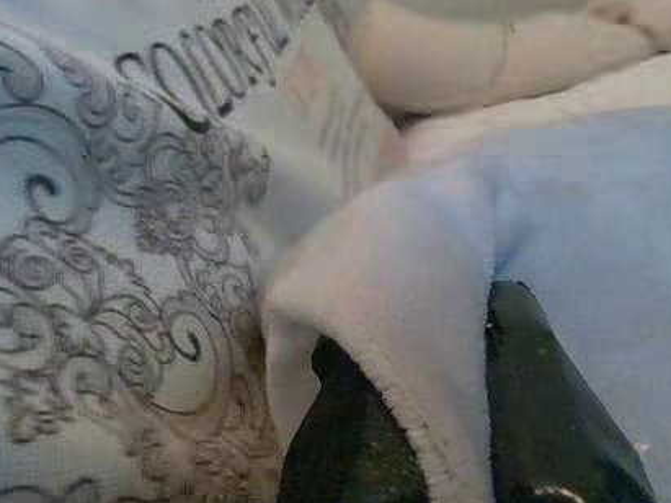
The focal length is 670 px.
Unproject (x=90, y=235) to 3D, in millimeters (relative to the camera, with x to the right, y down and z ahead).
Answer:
(-91, -5, 257)

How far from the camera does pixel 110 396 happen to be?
226 millimetres

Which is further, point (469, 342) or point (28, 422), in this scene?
point (28, 422)

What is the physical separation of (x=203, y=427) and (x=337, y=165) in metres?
0.393

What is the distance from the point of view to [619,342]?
0.096m

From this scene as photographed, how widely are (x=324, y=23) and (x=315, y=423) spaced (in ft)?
2.727

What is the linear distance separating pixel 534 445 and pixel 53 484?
0.536 feet

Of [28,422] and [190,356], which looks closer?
[28,422]

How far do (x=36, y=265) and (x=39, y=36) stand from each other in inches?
4.38

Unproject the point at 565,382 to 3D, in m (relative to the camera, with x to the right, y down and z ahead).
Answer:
(0.023, 0.013, 0.065)

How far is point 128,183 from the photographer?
292mm

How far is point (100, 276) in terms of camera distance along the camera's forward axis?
253 mm

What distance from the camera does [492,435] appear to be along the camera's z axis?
62mm

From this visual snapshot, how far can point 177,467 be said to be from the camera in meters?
0.232

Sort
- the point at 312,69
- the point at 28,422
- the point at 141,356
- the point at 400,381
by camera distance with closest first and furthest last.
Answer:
the point at 400,381
the point at 28,422
the point at 141,356
the point at 312,69

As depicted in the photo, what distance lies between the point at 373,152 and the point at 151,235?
0.498 m

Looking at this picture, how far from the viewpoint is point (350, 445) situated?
0.061 metres

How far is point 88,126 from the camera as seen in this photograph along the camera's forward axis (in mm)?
283

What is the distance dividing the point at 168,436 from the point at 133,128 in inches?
5.85

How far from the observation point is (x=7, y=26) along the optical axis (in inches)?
10.46

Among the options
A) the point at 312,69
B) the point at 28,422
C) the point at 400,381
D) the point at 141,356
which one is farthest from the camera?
the point at 312,69

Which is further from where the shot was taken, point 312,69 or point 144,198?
point 312,69

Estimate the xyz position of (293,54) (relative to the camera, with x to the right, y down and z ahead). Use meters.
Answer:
(-0.040, -0.189, 0.649)
